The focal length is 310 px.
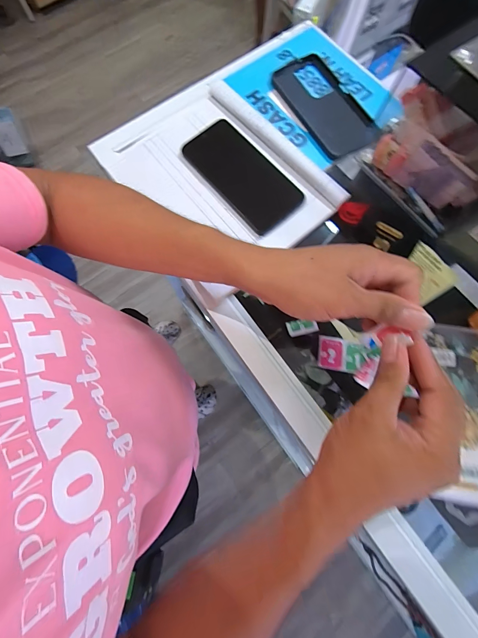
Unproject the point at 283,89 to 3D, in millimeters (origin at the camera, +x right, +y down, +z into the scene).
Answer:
(64, -340, 425)

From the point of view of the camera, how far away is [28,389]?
182 millimetres

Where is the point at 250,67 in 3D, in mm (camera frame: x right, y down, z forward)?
(17, -384, 431)

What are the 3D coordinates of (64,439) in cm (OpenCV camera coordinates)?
(-10.8, 7.2, 19.3)

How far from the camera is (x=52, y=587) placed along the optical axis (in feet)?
0.55

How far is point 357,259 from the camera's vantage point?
0.794 ft

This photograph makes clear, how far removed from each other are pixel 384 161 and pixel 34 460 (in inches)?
17.73

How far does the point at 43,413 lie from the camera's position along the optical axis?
0.613ft

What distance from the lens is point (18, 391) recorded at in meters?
0.18

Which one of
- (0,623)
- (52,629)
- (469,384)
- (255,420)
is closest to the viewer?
(0,623)

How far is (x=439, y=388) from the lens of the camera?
0.767 ft

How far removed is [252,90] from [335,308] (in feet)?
1.25

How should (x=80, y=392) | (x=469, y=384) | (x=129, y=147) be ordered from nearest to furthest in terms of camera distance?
1. (x=80, y=392)
2. (x=469, y=384)
3. (x=129, y=147)

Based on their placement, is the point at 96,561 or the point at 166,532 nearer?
the point at 96,561

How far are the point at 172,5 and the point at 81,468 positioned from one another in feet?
8.63

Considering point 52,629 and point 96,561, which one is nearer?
point 52,629

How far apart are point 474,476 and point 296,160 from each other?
393mm

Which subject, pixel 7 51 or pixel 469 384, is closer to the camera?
pixel 469 384

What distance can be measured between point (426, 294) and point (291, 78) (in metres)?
0.36

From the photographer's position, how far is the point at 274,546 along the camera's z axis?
0.885 feet

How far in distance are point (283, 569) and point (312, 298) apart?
206 millimetres

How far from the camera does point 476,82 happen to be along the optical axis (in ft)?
0.90

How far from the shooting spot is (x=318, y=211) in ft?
1.26
